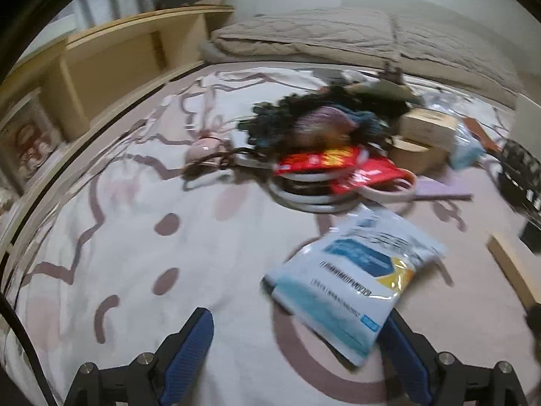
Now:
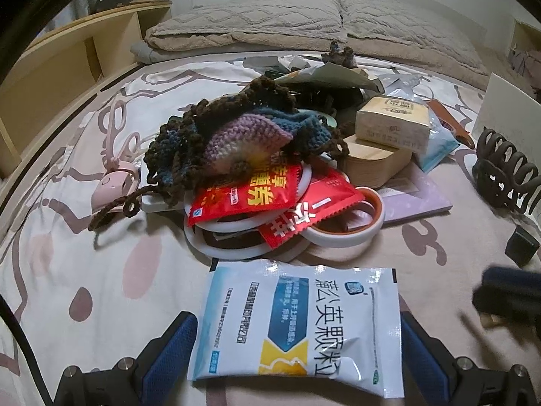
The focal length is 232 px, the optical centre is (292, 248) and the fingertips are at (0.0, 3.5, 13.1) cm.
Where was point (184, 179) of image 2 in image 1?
[277, 143]
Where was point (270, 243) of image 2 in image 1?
[337, 192]
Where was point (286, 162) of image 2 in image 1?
[350, 144]
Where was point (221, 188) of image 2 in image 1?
[302, 154]
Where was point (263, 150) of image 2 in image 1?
[337, 131]
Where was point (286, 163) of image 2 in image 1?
[350, 144]
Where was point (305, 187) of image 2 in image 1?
[363, 160]
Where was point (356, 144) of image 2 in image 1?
[401, 141]
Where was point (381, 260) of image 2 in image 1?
[415, 218]
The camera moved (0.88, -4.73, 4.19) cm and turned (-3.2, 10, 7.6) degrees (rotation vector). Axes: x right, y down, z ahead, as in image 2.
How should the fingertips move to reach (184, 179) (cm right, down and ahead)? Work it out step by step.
Match in image 1: (277, 143)
Lens distortion: significant, but it mostly cancels in the depth
With the camera's turn undone = (277, 143) rotated by (3.2, -10, -7.6) degrees = (219, 129)
Disparity in y = 129 - 179 = -50 px
Pixels from centre = 129 - 248 = -119 px
Depth = (focal length × move down - pixels from centre × move ahead) / disparity = (232 × (-4.73) - (-119) × 4.19) / (-50) = (-1097.36 - (-498.61)) / (-50) = -598.75 / (-50) = 12.0 cm
Right of the camera ≈ -6.3 cm
Down from the camera ≈ -4.0 cm
From the fingertips = (right, down, depth) - fingertips = (-6.3, -4.0, 12.0) - (0.0, 3.5, 13.1) = (-6.3, -7.5, -1.1) cm
Between the fingers? no
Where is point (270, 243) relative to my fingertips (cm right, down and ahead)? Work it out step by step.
Match in image 1: (337, 192)
Lens distortion: small
With the camera's turn undone = (337, 192) rotated by (3.2, -10, -7.6) degrees = (288, 176)
Disparity in y = 176 - 243 = -67 px
Pixels from centre = 176 - 248 = -72 px
Depth = (focal length × move down - pixels from centre × move ahead) / disparity = (232 × (-4.73) - (-72) × 4.19) / (-67) = (-1097.36 - (-301.68)) / (-67) = -795.68 / (-67) = 11.9 cm
Right of the camera = (x - centre x) × depth / focal length = (270 - 292) × 11.9 / 232 = -1.1 cm
Down from the camera = (y - centre y) × depth / focal length = (243 - 248) × 11.9 / 232 = -0.3 cm
From the fingertips = (right, down, depth) - fingertips = (-1.1, -0.3, 11.9) - (0.0, 3.5, 13.1) = (-1.1, -3.8, -1.2) cm
Between the fingers? no
